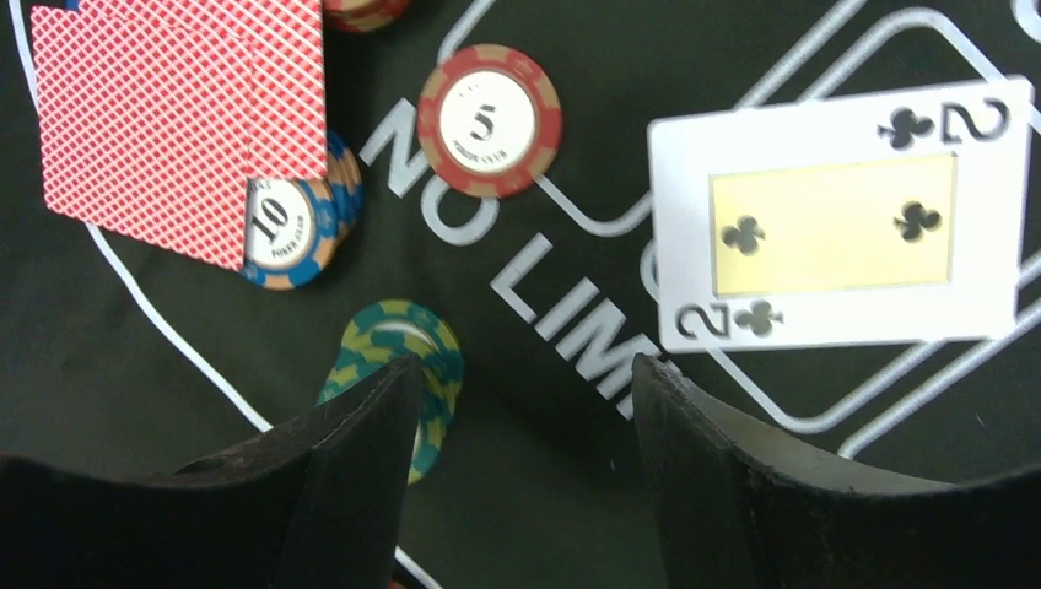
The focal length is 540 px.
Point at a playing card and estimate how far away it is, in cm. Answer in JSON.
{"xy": [840, 203], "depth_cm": 13.5}
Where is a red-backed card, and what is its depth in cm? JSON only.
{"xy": [143, 91], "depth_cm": 15.3}
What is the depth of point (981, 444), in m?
0.142
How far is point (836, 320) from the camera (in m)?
0.142
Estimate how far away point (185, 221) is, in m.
0.158
